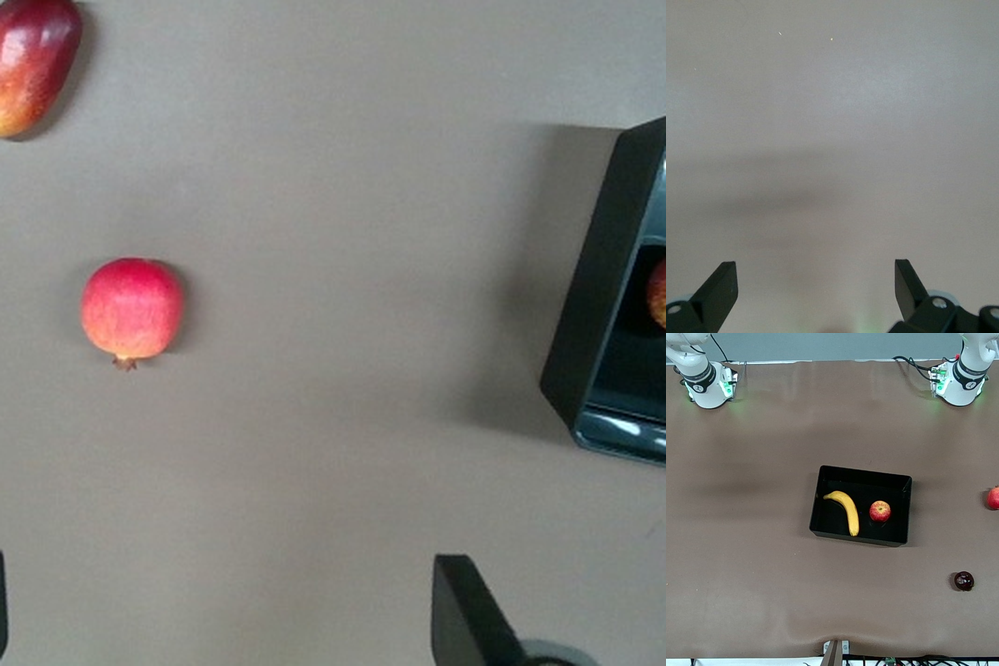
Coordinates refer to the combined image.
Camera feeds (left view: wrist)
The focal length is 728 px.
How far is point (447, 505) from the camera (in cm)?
62.9
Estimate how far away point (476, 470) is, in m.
0.622
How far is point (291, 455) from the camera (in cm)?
62.6
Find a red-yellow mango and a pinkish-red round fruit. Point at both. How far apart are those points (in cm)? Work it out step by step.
Red-yellow mango: pixel (17, 62), depth ≈ 51.5 cm
Pinkish-red round fruit: pixel (129, 311), depth ≈ 53.6 cm
Difference in the image plane ≈ 19.3 cm
Depth difference = 53.6 − 51.5 = 2.1 cm
Total distance = √(difference in the image plane² + depth difference²) = √(19.3² + 2.1²) = 19.4 cm
